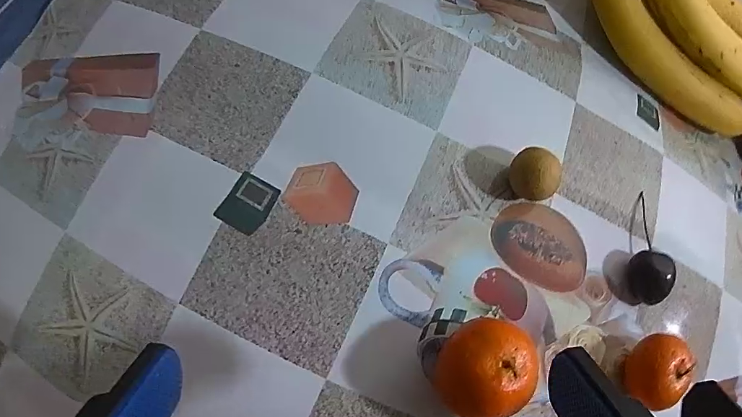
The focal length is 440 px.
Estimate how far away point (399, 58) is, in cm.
21.9
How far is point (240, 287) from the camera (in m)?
0.174
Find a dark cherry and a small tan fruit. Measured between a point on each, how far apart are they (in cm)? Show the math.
Dark cherry: pixel (648, 270), depth ≈ 18.2 cm
Small tan fruit: pixel (535, 169), depth ≈ 18.5 cm
Gap in the image plane ≈ 7.8 cm
Depth gap = 18.5 - 18.2 = 0.3 cm
Distance = √(gap in the image plane² + depth gap²) = √(7.8² + 0.3²) = 7.8 cm
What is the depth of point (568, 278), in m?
0.193
